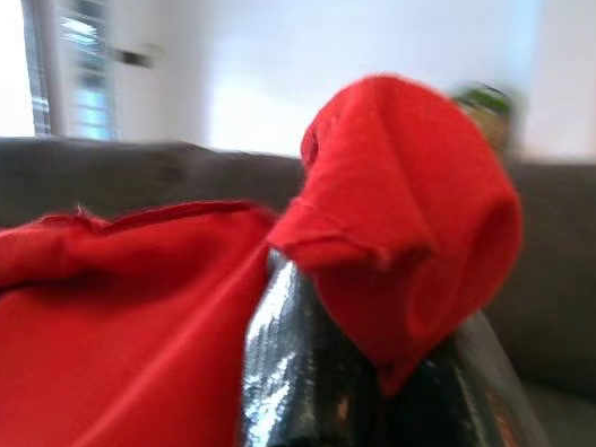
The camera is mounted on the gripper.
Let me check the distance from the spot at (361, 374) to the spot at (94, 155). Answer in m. Around 0.820 m, point to point.
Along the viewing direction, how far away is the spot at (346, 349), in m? It's roughly 0.062 m from the lens.
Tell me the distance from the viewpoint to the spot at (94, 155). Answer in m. It's about 0.785 m away.
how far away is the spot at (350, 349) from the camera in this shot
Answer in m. Approximately 0.063 m.
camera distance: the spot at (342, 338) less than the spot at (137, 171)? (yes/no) Yes
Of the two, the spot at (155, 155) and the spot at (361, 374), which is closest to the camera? Closer: the spot at (361, 374)
